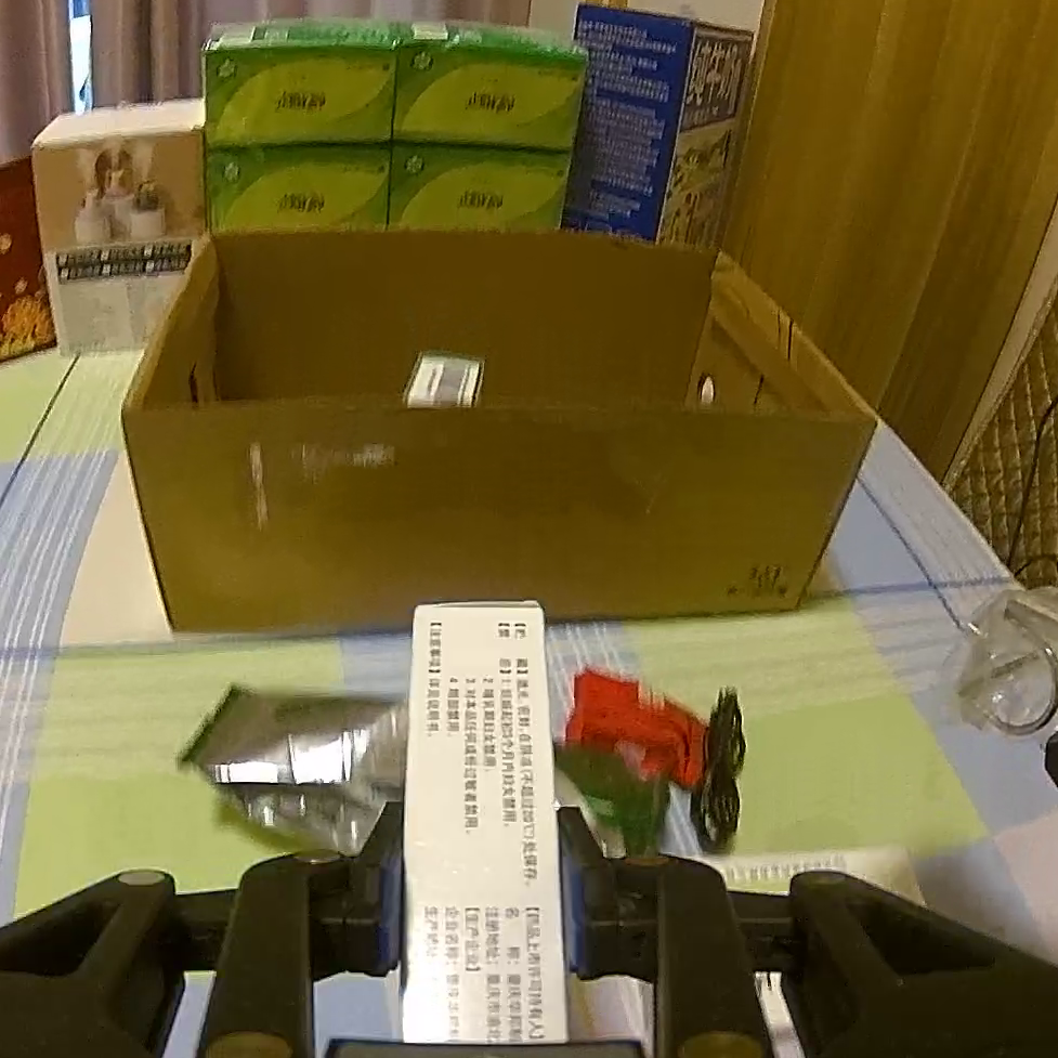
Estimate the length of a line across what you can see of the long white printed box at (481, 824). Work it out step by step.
Real span ≈ 2.5 cm
Opposite edges: (405, 824), (554, 824)
Span in the image = 554 − 405 = 149 px
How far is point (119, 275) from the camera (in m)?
0.53
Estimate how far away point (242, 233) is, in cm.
43.6
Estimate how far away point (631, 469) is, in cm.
34.6
